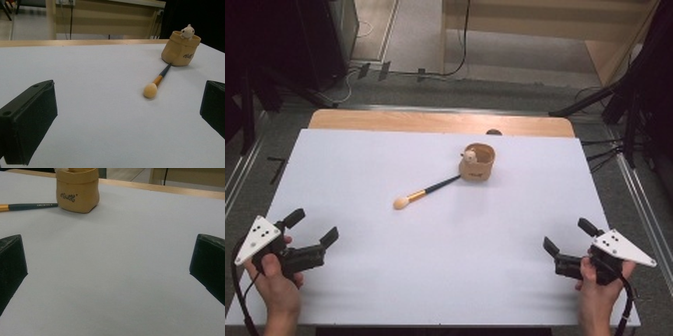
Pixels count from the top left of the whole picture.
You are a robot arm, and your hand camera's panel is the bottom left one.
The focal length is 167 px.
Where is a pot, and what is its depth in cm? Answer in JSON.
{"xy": [77, 189], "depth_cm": 29.0}
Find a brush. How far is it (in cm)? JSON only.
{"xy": [12, 206], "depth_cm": 34.2}
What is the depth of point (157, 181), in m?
1.490
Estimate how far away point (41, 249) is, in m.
0.241
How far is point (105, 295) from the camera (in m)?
0.175
